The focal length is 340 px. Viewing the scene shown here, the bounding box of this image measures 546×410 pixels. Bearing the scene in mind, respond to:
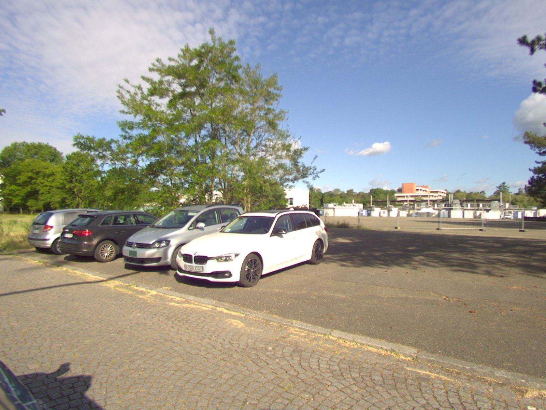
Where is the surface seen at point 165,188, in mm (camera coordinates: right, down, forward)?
(-4977, -757, 15712)

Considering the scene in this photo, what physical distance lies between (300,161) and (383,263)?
44.9 feet

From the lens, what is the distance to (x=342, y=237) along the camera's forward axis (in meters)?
16.2

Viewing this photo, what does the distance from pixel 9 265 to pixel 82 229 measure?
2.05 metres

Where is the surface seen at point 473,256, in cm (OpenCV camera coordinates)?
(576, 144, 978)

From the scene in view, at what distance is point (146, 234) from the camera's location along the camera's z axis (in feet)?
28.0

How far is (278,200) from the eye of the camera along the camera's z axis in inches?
888

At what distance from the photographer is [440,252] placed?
10.8m

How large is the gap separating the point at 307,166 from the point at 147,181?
8827mm

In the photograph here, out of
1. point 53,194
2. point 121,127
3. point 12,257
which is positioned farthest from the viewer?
point 53,194

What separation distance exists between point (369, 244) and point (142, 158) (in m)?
10.6

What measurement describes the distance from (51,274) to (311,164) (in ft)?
55.0

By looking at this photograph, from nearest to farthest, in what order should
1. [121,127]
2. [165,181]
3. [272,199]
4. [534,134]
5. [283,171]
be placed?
[121,127] → [165,181] → [272,199] → [283,171] → [534,134]

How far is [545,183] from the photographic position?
37.7 m

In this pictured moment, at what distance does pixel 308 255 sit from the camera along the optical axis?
8.58 meters

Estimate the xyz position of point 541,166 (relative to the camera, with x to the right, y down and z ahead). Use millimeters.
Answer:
(30347, -4237, 38493)

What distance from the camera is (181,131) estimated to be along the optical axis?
51.5 feet

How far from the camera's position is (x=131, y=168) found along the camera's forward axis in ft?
51.0

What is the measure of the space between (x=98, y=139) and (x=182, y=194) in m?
4.75

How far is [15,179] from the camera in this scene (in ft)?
224

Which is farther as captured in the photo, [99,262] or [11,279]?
[99,262]

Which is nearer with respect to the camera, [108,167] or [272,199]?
[108,167]

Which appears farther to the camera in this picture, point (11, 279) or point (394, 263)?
point (394, 263)
